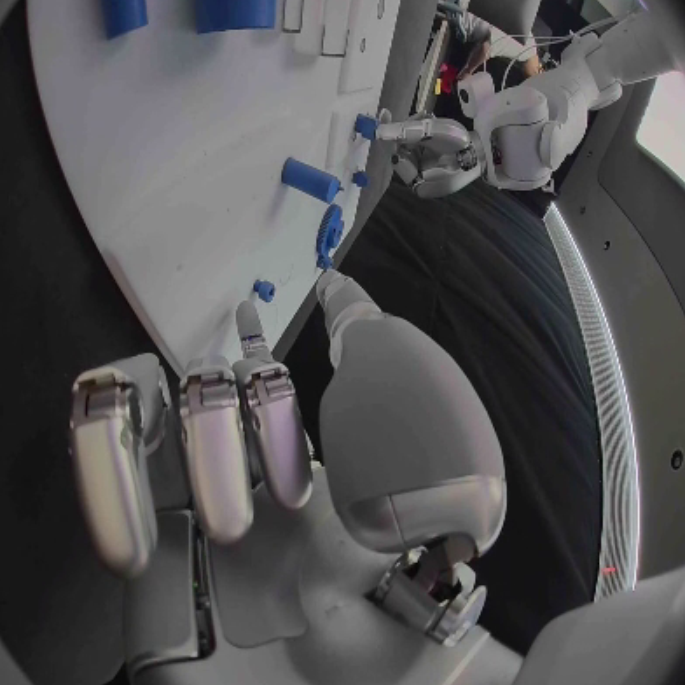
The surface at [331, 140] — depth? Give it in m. 0.200 meters or so.
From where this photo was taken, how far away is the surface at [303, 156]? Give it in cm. Estimated at 16.5 centimeters.
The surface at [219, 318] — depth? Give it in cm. 14.6 centimeters or so.
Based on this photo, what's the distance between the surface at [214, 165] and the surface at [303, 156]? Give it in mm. It's about 95 millimeters.
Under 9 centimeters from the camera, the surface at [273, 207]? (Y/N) N
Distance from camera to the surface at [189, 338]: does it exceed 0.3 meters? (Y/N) N
